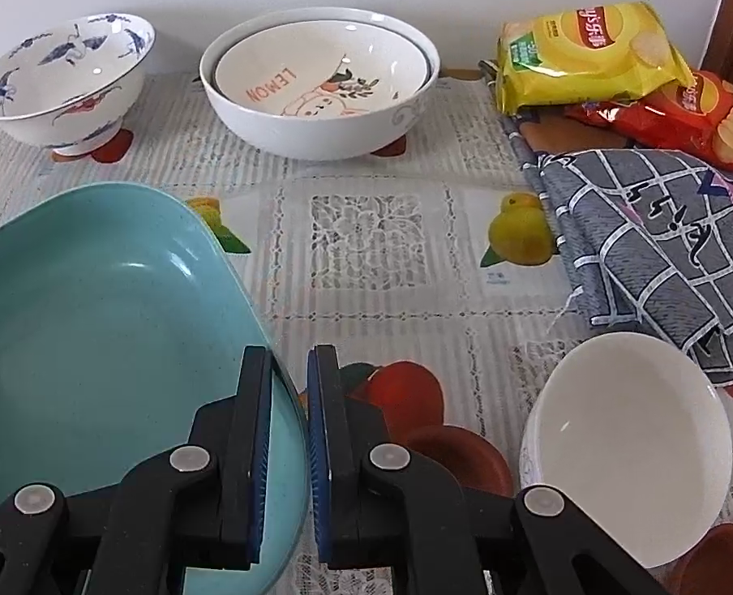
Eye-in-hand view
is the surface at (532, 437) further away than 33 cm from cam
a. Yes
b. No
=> b
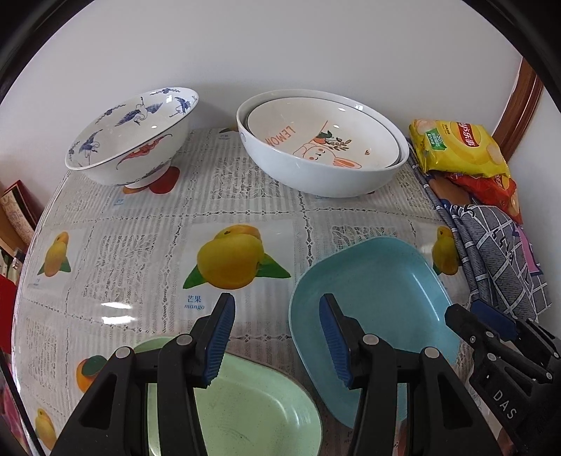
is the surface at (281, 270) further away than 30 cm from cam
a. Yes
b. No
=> b
